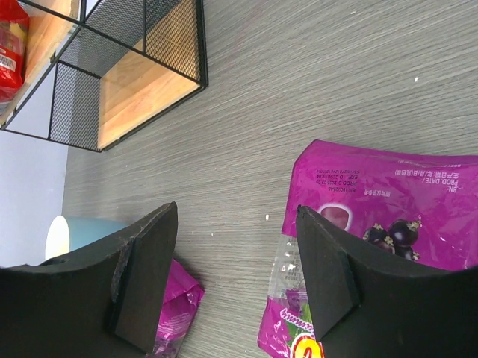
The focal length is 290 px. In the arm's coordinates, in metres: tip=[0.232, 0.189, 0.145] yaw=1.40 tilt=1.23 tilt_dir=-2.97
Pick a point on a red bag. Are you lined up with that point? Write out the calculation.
Red bag: at (13, 18)
Spot straight below the gripper: (343, 225)
Gap right in the image: about -0.303 m
Gap up in the image: about 0.249 m
Image right, in the arm's axes = (cos(yaw), sin(yaw)) = (cos(1.40), sin(1.40)) = (0.170, 0.985)
Image up, in the arm's axes = (-sin(yaw), cos(yaw)) = (-0.985, 0.170)
Move = gap right * image right + gap up * image up = -0.303 * (0.170, 0.985) + 0.249 * (-0.985, 0.170) = (-0.297, -0.256) m
Goal = tip + move = (0.232, 0.189) + (-0.297, -0.256) = (-0.065, -0.067) m
Length of the move = sqrt((-0.297)^2 + (-0.256)^2) = 0.392 m
Lined up (within 0.02 m)? 0.392 >= 0.02, so no
